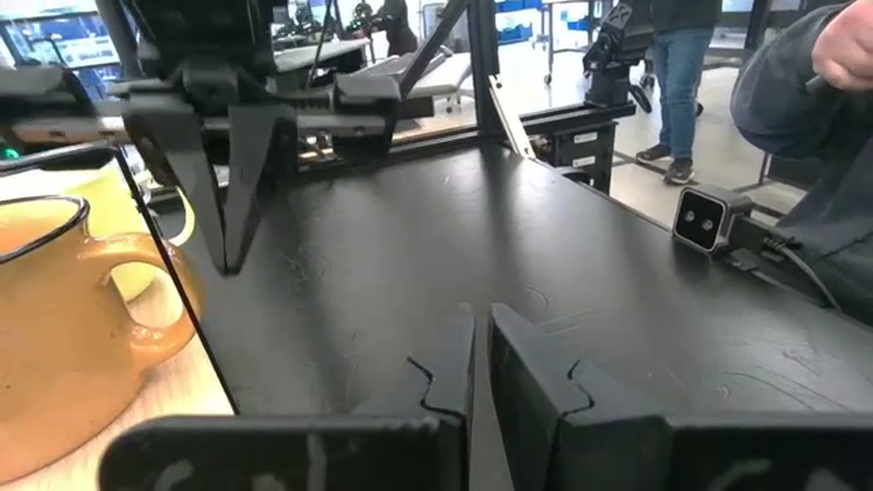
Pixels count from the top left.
Prompt: How far off is the yellow mug at (96, 184) from the hand's fingertips, in mm? Number only.
Response: 301

Prompt: What's the sideways correction so the jaws line up with the orange-brown mug at (79, 353), in mm?
Response: left 172

Prompt: In the end effector frame, what up/down move lines me up with the orange-brown mug at (79, 353), in mm?
Response: down 56

